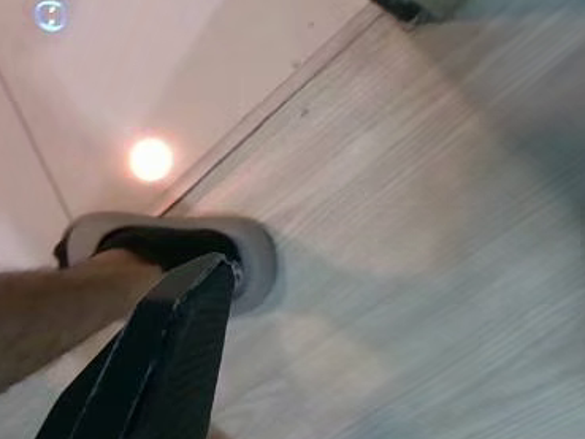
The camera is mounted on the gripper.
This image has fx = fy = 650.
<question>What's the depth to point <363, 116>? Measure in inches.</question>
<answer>It's 22.2 in away.</answer>
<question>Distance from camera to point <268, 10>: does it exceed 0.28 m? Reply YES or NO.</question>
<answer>YES</answer>
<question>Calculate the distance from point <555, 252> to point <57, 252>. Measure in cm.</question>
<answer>It's about 47.7 cm.</answer>
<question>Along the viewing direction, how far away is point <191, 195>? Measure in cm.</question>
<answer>That's 65.8 cm.</answer>
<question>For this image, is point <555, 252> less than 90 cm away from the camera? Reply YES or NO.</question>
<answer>YES</answer>
